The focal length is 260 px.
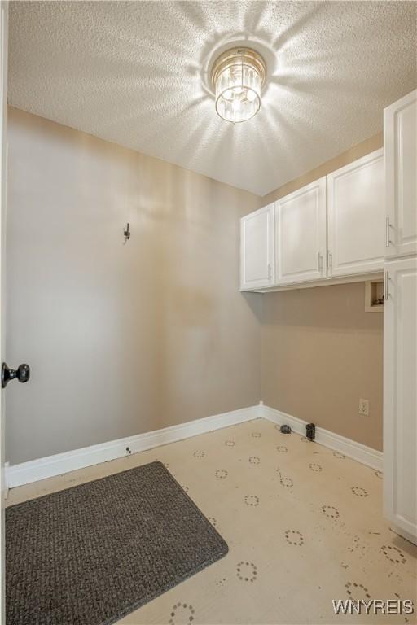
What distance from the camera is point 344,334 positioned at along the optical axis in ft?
6.93

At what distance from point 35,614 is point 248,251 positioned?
2659 mm

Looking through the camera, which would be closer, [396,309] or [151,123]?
[396,309]

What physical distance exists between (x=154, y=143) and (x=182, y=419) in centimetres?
234

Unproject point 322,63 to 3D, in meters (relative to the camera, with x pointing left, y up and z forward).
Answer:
(-0.61, 1.34, 1.39)

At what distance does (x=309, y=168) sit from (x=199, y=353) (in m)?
1.98

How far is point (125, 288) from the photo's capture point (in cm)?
209

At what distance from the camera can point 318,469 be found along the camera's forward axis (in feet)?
6.17

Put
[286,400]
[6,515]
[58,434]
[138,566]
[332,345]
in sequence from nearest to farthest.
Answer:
1. [138,566]
2. [6,515]
3. [58,434]
4. [332,345]
5. [286,400]

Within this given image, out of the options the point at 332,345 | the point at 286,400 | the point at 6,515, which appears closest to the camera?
the point at 6,515

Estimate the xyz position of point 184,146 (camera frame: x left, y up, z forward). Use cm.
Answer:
(19, 133, 207)

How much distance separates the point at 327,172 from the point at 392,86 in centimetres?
72

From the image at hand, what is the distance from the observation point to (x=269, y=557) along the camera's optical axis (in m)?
1.21

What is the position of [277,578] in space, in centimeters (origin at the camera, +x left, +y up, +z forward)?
(-29, -114, 111)

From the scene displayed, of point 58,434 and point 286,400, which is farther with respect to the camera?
point 286,400

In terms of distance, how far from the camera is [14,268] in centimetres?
169

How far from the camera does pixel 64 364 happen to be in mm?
1853

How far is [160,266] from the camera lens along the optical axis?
7.43 ft

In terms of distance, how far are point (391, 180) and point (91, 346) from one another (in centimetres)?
212

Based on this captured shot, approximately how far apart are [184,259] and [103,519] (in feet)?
6.33

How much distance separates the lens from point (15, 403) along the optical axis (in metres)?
1.68

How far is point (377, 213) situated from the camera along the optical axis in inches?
63.7

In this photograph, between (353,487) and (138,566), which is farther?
(353,487)
